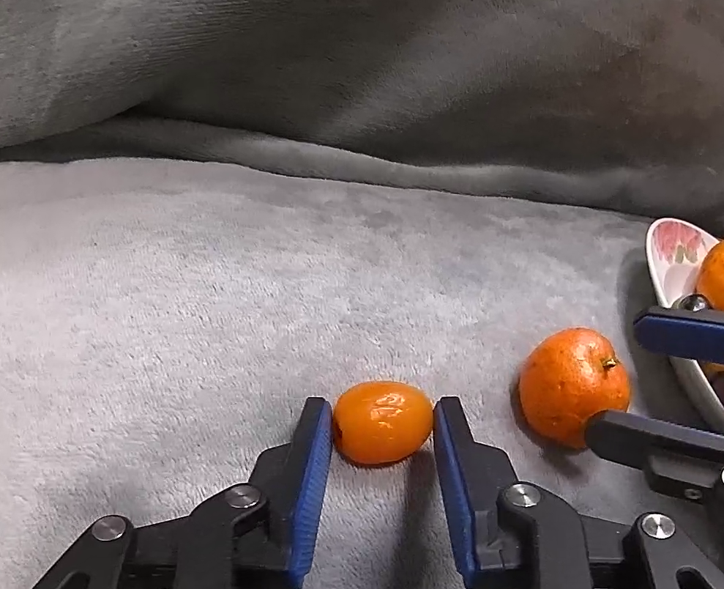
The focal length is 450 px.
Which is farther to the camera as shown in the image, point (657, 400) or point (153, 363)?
point (657, 400)

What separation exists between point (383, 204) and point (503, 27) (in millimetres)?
100

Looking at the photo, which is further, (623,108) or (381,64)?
(623,108)

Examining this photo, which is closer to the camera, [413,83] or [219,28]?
[219,28]

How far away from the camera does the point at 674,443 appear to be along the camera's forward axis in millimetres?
95

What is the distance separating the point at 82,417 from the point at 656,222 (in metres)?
0.28

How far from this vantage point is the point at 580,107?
0.671ft

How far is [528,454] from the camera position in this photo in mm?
136

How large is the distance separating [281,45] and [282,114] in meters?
0.04

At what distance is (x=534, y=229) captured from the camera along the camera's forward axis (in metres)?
0.22

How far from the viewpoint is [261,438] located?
118mm

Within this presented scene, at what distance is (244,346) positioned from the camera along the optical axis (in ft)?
0.44

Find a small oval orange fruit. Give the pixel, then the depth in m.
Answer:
(383, 424), 0.116 m

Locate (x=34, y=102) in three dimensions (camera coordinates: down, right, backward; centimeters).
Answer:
(-7.6, -13.3, -13.3)

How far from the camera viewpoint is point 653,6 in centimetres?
15.2

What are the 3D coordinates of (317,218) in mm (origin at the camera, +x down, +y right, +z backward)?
(-31, -18, -180)

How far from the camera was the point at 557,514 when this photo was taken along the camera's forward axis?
6.9 centimetres

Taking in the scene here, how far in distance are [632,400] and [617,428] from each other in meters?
0.07
